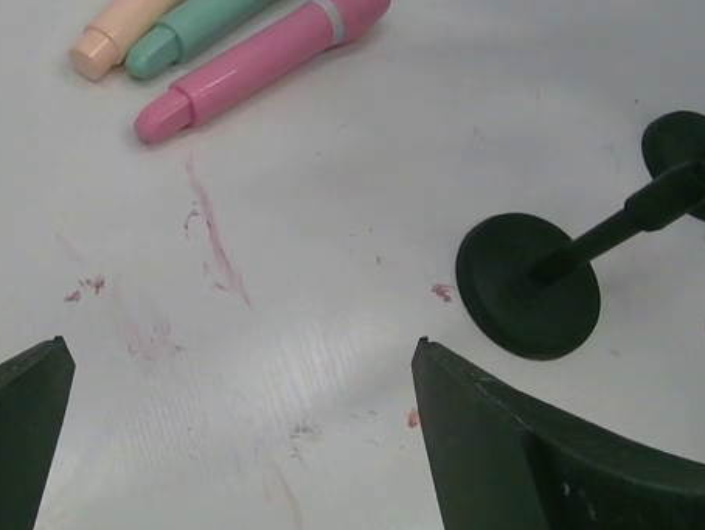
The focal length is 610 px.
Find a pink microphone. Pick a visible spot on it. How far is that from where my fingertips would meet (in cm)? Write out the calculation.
Where the fingertips would meet: at (240, 357), depth ≈ 14.9 cm
Pink microphone: at (347, 8), depth ≈ 44.9 cm
Forward = object depth - fingertip depth = 44.9 - 14.9 = 30.0 cm
Right of the fingertips ≈ 6.6 cm
Down from the fingertips ≈ -22.0 cm
Straight-line distance = √(forward² + right² + down²) = √(30.0² + 6.6² + (-22.0)²) = 37.8 cm
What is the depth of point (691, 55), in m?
0.608
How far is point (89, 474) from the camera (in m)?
0.318
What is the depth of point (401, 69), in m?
0.493
